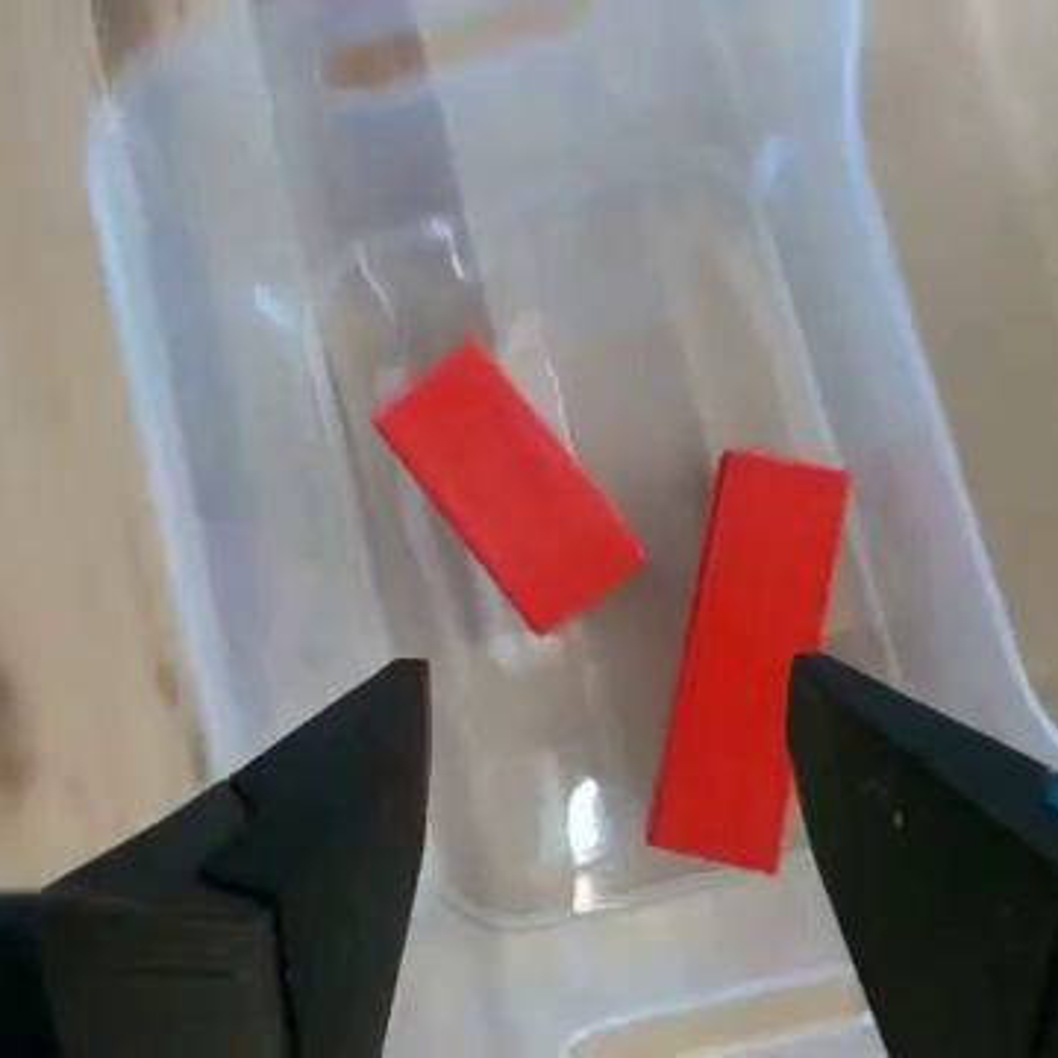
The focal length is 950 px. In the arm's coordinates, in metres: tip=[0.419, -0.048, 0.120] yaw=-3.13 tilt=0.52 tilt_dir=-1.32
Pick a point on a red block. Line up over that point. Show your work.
Red block: pixel (783, 501)
Going straight down, the gripper lands at: (641, 680)
Error right in the image ≈ 0.031 m
Error up in the image ≈ 0.040 m
Image right, in the arm's axes = (cos(yaw), sin(yaw)) = (cos(-3.13), sin(-3.13)) = (-1.000, -0.012)
Image up, in the arm's axes = (-sin(yaw), cos(yaw)) = (0.012, -1.000)
Move = error right × image right + error up × image up = 0.031 × (-1.000, -0.012) + 0.040 × (0.012, -1.000) = (-0.031, -0.040) m
Target = tip + move = (0.419, -0.048) + (-0.031, -0.040) = (0.388, -0.088) m
Length of the move = √((-0.031)² + (-0.040)²) = 0.051 m
Lined up before moving (within 0.02 m)? 0.051 ≥ 0.02, so no
